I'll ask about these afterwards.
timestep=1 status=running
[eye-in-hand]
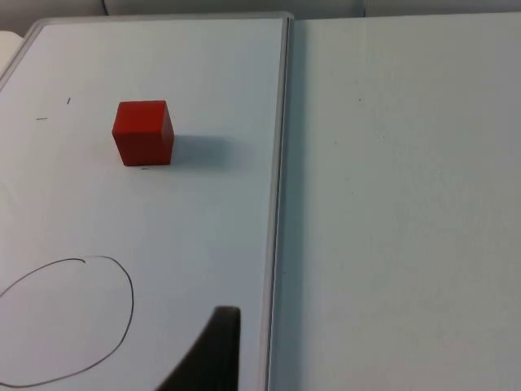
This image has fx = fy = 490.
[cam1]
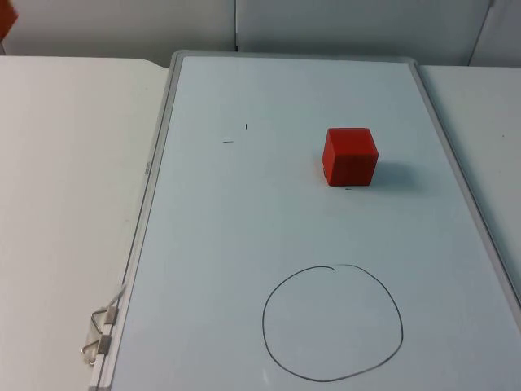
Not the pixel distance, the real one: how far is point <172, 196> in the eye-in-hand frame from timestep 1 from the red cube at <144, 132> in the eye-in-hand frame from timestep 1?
2.8 in
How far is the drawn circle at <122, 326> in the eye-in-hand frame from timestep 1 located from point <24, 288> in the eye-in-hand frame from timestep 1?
4.2 in
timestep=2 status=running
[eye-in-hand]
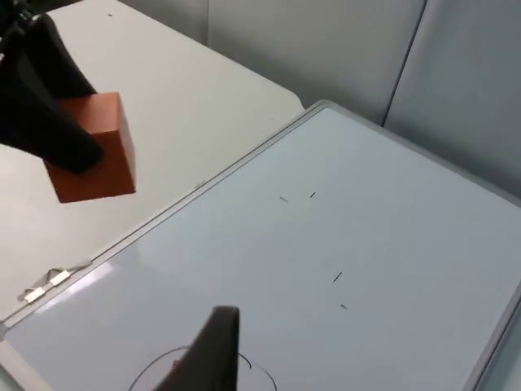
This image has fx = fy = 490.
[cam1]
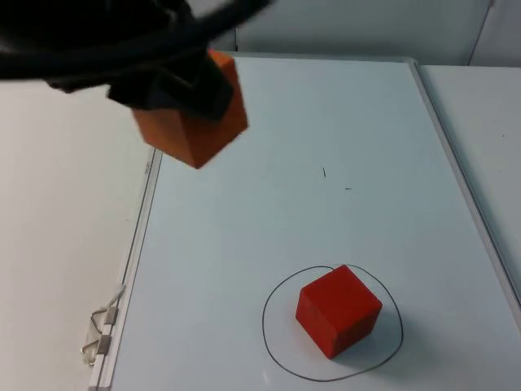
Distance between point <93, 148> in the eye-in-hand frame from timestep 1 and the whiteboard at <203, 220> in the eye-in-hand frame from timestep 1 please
6.9 in
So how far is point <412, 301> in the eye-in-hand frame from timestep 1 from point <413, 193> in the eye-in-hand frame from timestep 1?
4.9 in
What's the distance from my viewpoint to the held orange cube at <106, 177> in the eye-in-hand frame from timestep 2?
12.5 in
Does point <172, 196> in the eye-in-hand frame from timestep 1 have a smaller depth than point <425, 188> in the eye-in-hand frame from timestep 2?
yes
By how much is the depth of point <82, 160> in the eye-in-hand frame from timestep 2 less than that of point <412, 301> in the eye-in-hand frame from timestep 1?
4.8 in
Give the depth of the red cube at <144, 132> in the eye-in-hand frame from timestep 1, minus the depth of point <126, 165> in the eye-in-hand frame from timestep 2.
7.3 in
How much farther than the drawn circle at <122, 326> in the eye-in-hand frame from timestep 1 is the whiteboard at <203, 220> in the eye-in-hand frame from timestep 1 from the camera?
2.7 in
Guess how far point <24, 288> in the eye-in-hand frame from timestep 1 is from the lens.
17.9 in
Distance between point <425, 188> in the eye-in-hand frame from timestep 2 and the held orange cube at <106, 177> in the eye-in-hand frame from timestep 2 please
19.8 in
